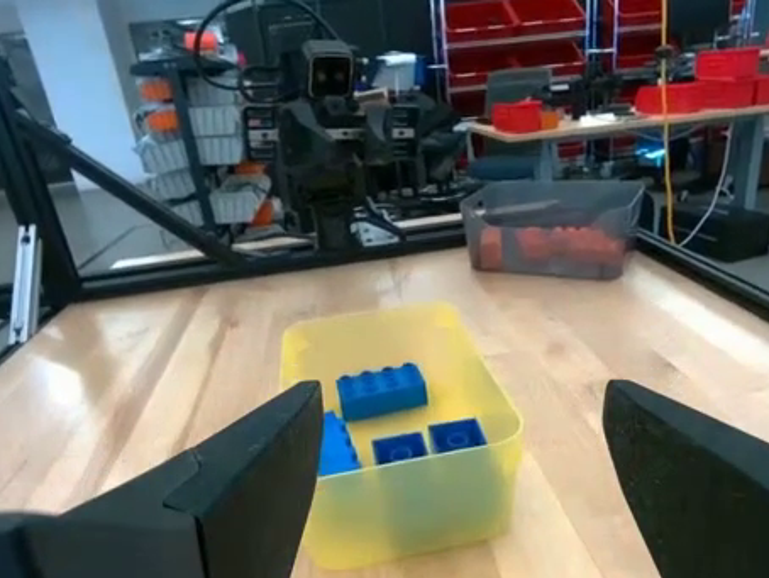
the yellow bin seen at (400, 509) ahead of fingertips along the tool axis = 4.5 in
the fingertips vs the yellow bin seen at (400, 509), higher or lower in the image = higher
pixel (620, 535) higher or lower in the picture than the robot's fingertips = lower
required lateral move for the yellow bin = left
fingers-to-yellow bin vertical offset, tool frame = down: 4.9 in
